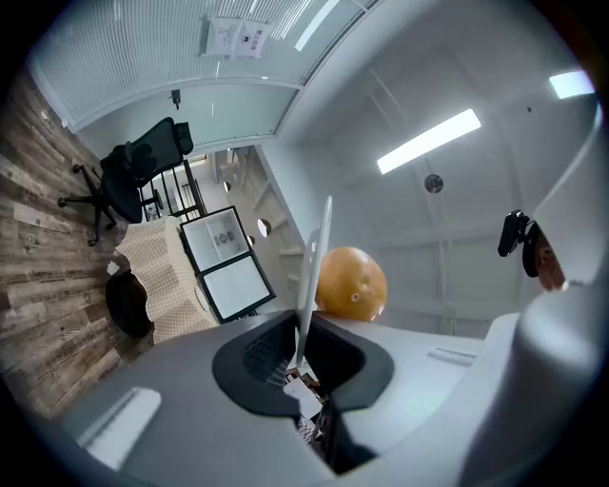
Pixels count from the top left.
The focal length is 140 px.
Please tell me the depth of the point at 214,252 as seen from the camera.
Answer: about 116.1cm
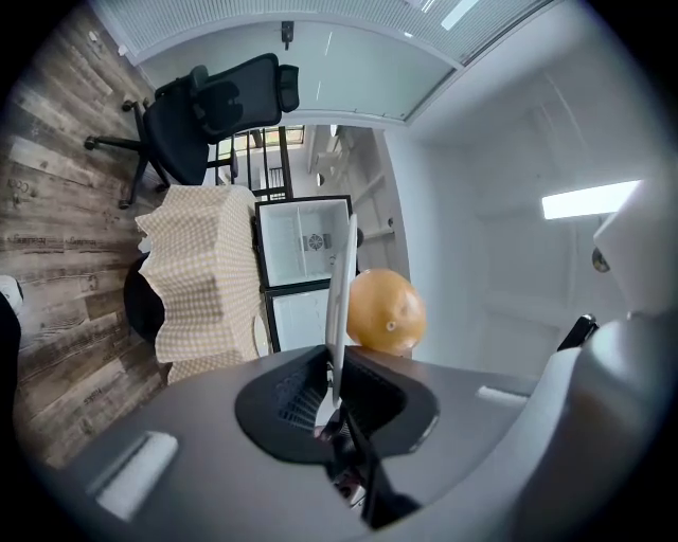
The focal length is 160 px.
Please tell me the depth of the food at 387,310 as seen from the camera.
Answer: about 10.6cm
